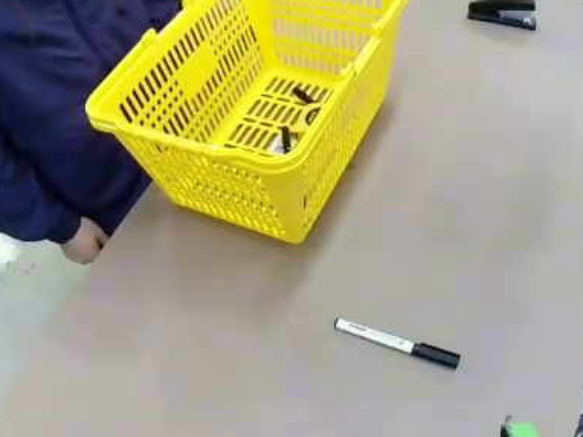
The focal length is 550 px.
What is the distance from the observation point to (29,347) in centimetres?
163.1

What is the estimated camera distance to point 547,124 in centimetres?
71.5

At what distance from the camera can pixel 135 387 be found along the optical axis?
1.868 ft

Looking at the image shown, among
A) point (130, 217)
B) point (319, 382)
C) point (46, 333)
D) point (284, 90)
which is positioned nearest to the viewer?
point (319, 382)

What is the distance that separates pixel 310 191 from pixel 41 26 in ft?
1.52

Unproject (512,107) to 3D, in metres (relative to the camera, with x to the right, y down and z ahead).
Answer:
(0.312, -0.166, 0.740)

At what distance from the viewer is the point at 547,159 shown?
2.230ft

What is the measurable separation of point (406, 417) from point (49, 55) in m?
0.67

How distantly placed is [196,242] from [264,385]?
0.21 meters

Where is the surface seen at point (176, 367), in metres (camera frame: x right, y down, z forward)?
(-0.128, 0.160, 0.577)

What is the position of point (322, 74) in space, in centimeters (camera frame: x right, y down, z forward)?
(4.5, -21.6, 80.3)

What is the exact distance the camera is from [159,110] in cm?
65.4

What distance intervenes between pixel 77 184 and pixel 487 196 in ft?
2.07

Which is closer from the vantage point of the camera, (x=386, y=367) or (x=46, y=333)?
(x=386, y=367)

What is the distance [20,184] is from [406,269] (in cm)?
60.1

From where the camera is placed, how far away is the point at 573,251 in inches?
23.47

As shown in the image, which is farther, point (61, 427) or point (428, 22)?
point (428, 22)

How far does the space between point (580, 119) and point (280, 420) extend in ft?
1.93

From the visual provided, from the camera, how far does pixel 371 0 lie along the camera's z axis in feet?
2.21

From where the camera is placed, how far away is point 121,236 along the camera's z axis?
0.69 meters

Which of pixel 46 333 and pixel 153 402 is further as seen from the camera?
pixel 46 333

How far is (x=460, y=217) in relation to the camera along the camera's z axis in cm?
64.2

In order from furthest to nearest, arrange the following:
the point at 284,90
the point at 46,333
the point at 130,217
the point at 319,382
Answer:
the point at 284,90
the point at 130,217
the point at 46,333
the point at 319,382
